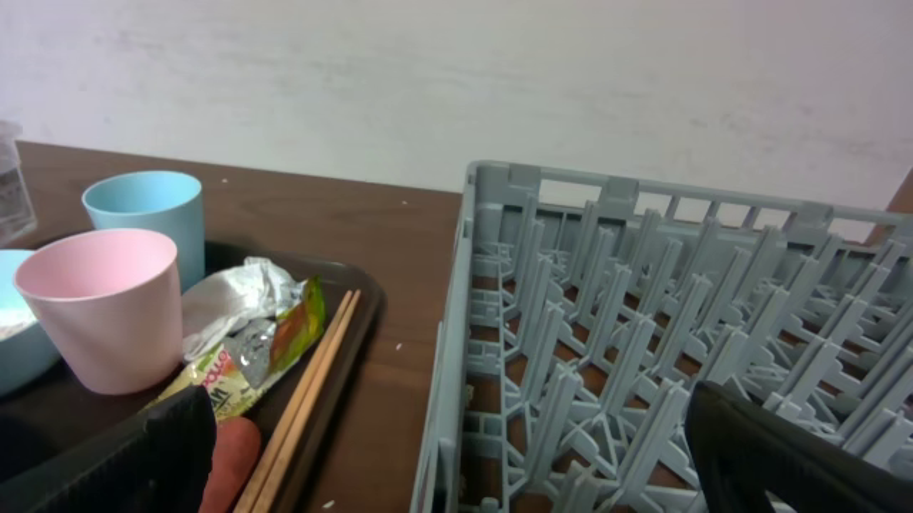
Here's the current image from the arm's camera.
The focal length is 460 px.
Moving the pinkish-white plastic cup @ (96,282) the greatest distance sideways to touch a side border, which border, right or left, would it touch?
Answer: right
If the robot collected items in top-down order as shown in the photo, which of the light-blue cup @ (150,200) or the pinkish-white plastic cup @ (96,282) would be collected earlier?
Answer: the light-blue cup
